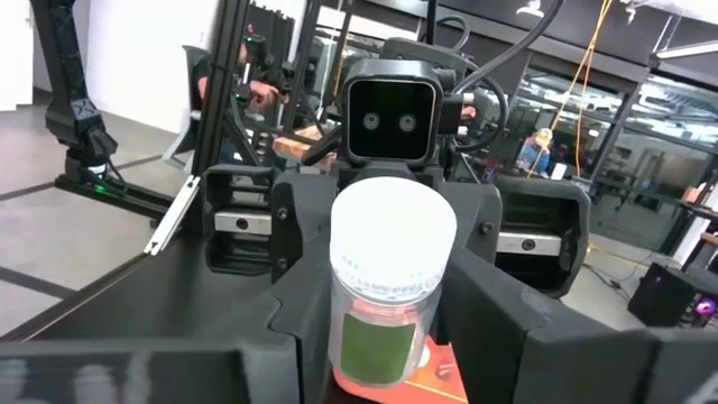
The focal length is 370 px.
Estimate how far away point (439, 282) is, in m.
0.088
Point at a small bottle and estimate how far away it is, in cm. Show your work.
Location: (393, 214)
Opposite edges: (333, 280), (439, 284)
Span in pixels = √((439 - 333)² + (284 - 280)²) = 106 px
Actual span ≈ 2.5 cm
Depth = focal length × actual span / span in pixels = 370 × 2.5 / 106 = 8.7 cm
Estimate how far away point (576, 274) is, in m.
0.172
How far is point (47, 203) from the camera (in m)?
2.172
